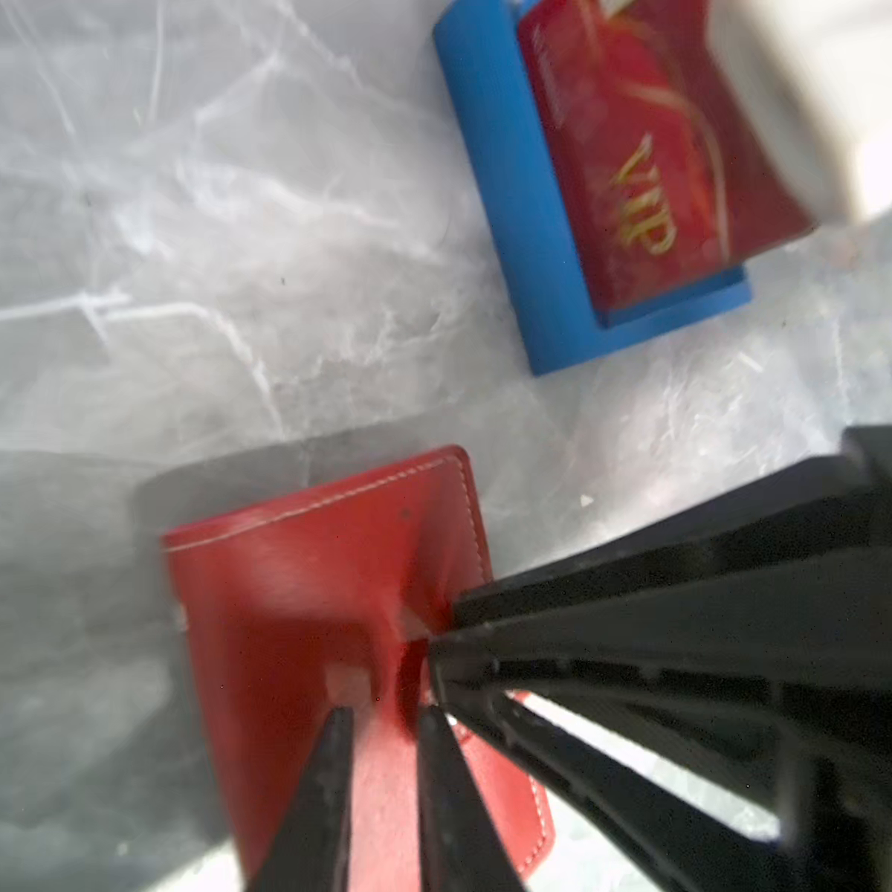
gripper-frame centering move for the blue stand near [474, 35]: right by 2.6cm / up by 12.3cm
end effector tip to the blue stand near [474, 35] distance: 17.1cm
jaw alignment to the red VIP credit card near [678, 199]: right by 8.1cm / up by 8.4cm
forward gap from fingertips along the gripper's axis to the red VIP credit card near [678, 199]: 8.9cm
